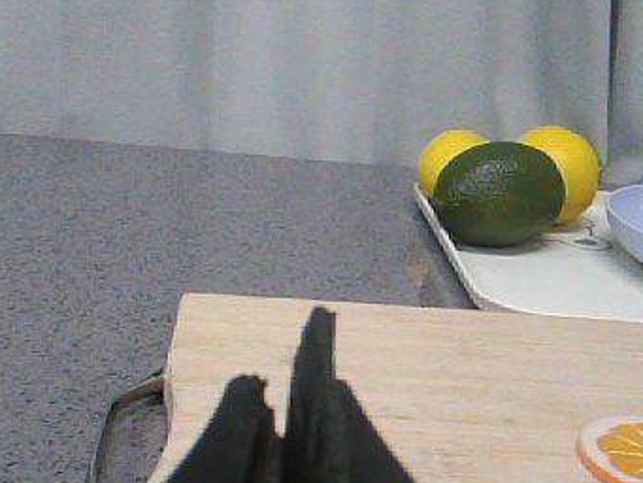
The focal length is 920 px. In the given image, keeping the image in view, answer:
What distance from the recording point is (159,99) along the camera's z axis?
0.76 m

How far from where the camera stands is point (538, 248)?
1.968 ft

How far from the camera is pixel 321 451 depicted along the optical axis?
0.328 ft

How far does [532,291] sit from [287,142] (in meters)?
0.33

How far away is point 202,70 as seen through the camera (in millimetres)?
760

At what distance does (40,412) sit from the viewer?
0.34 m

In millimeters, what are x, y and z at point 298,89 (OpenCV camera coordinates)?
(-19, -127, 773)

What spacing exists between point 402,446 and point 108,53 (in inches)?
20.81

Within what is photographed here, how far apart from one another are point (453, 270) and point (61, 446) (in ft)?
0.93

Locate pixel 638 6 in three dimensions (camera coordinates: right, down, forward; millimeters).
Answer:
(262, -194, 775)

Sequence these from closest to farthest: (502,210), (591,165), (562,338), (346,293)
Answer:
(562,338) → (346,293) → (502,210) → (591,165)

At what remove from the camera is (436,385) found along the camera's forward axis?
1.175ft

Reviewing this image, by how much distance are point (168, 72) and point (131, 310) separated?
36.5cm

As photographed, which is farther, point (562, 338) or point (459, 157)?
point (459, 157)

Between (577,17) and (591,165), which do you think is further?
(577,17)

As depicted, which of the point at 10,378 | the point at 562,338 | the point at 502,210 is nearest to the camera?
the point at 10,378

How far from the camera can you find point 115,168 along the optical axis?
27.52 inches

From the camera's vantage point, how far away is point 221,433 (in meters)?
0.11

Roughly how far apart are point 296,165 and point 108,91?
167mm

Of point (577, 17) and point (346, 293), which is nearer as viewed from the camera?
point (346, 293)

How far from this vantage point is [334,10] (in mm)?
756

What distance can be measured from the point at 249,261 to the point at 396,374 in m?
0.18

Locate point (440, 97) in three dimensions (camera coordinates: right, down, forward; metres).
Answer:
(0.101, -0.123, 0.787)
